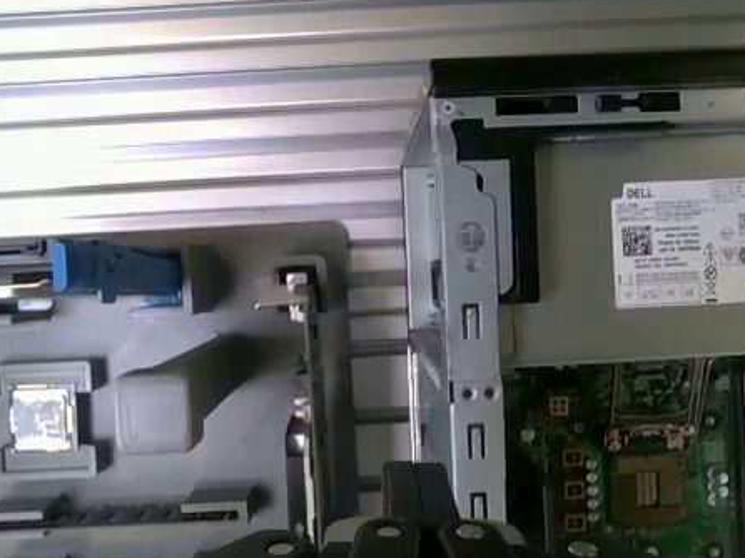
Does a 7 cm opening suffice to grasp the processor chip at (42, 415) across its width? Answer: Yes
